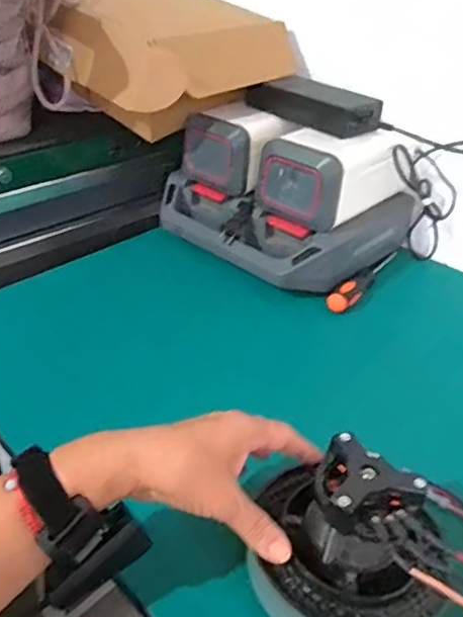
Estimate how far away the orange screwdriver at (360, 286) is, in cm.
71.9
